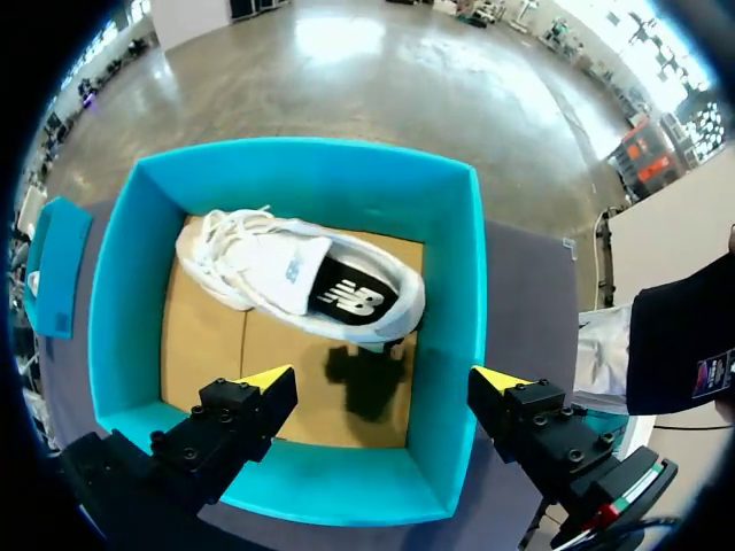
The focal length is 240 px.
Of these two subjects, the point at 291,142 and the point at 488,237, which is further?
the point at 488,237

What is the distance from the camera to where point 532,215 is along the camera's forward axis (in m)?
1.35

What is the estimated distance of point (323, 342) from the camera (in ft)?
0.87

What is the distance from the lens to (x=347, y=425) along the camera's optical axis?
24.7 cm

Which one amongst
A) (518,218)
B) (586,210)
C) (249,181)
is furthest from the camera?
(586,210)

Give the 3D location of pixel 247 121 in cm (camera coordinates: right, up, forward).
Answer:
(-94.6, 112.3, 120.4)

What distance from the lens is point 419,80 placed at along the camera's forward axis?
151.9 centimetres

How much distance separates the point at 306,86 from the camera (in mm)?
1337

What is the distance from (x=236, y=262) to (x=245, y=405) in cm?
14.5

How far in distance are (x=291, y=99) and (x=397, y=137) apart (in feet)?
2.86

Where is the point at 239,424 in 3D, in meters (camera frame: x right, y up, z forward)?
(-0.047, -0.047, 0.059)

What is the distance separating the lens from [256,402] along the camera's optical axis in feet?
0.24

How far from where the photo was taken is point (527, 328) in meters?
0.31

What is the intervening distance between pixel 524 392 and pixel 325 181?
0.726 feet

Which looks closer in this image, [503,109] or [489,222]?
[489,222]

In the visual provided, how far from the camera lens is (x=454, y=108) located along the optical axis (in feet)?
4.87

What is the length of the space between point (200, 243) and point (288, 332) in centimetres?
14.0

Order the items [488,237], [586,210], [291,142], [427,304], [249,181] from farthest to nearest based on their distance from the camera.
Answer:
[586,210]
[488,237]
[427,304]
[249,181]
[291,142]

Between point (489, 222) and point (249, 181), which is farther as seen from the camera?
point (489, 222)

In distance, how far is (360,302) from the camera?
233mm

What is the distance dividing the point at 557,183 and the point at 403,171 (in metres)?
2.06

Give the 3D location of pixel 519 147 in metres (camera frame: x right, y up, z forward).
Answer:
(1.099, 1.090, 1.503)

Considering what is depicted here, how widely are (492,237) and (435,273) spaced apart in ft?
0.49
